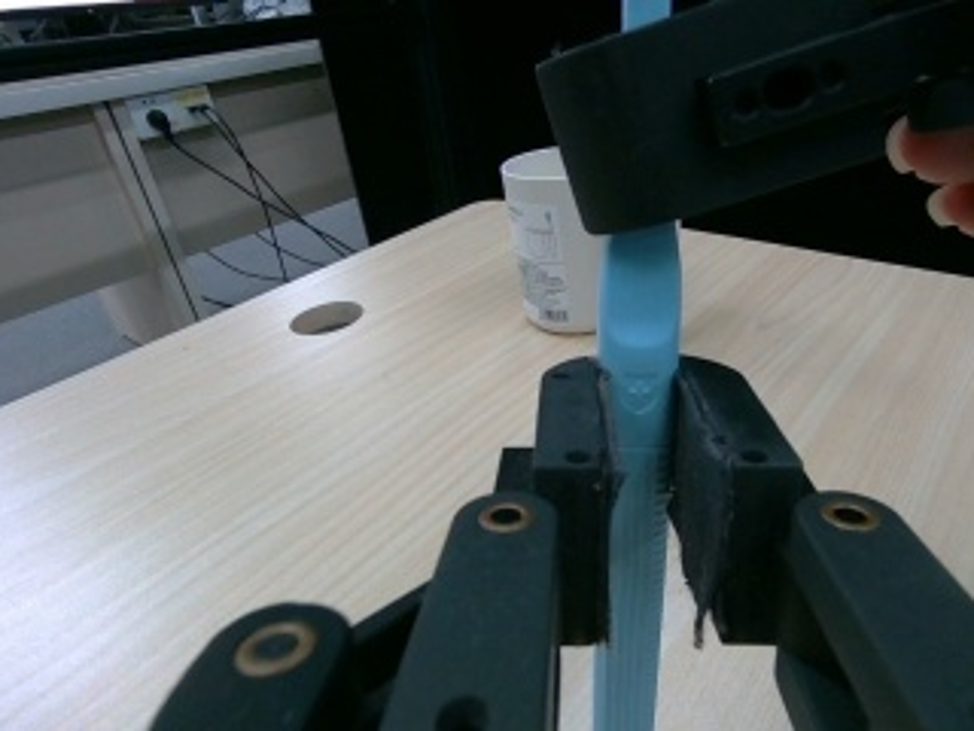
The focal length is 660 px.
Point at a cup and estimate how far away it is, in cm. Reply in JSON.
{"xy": [558, 251], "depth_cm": 37.2}
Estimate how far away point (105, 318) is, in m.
1.962
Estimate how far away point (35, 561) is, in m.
0.273
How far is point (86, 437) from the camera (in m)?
0.351
